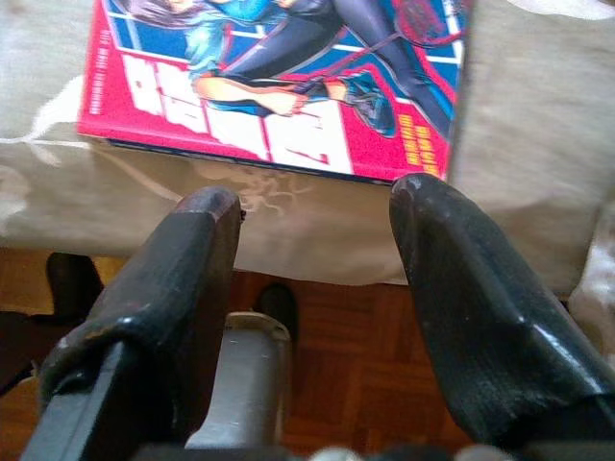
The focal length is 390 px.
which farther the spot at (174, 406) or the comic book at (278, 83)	the comic book at (278, 83)
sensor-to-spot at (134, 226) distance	10.2 inches
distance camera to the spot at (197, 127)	8.8 inches
